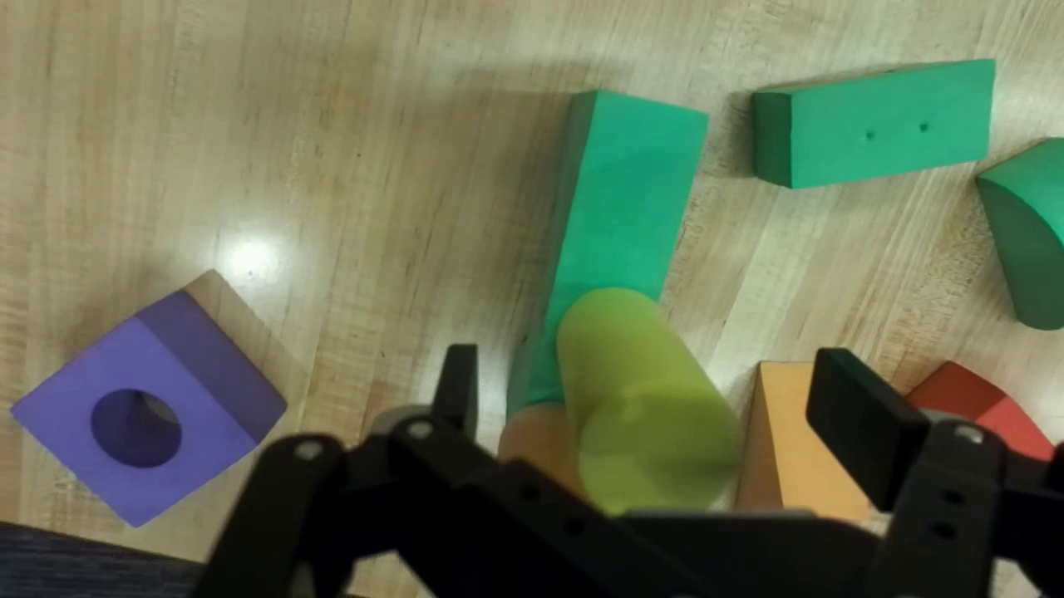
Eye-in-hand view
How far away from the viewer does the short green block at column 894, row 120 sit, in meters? 0.230 m
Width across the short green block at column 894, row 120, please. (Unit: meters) 0.038 m
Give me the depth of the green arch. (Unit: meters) 0.197 m
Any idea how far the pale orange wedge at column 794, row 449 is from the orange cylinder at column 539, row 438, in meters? 0.146 m
